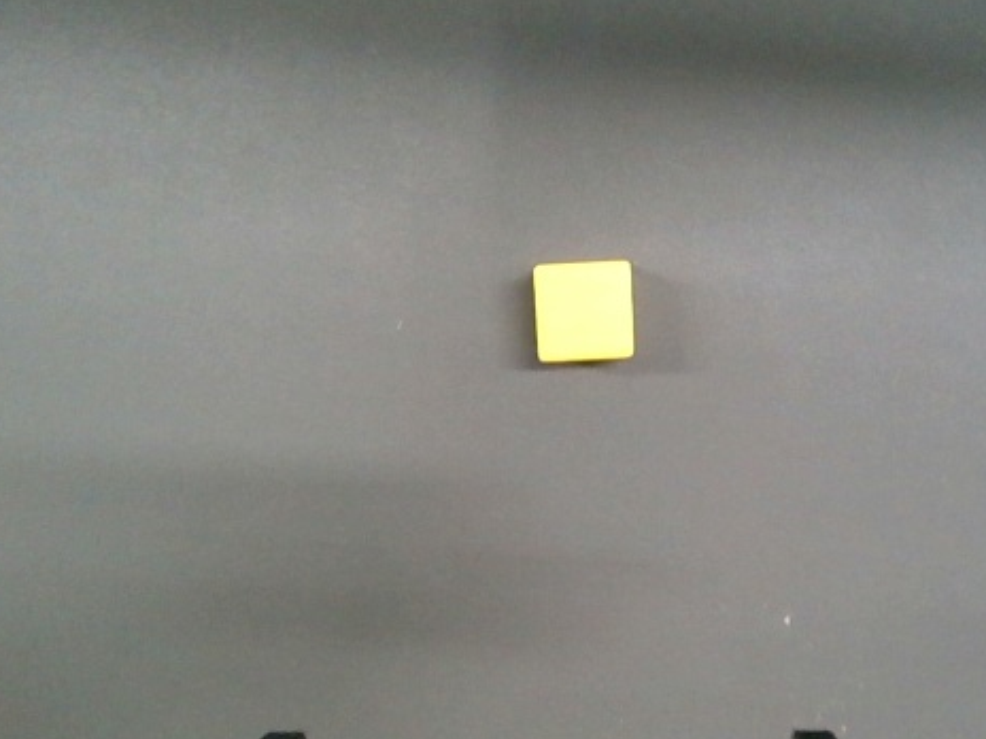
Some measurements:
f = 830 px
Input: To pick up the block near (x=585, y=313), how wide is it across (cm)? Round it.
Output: 5
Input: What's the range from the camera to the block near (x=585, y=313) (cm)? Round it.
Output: 42
